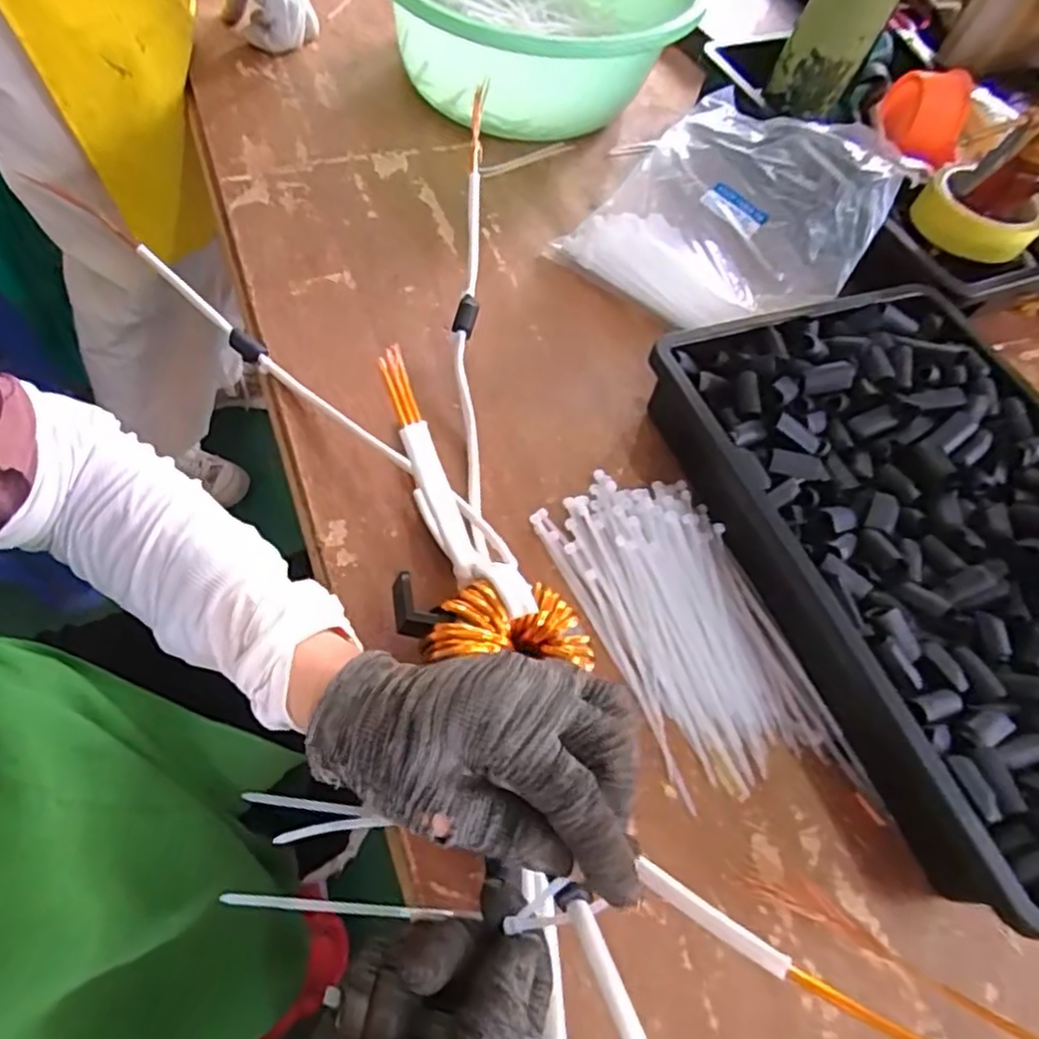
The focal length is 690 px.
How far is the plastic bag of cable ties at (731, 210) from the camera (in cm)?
58.4
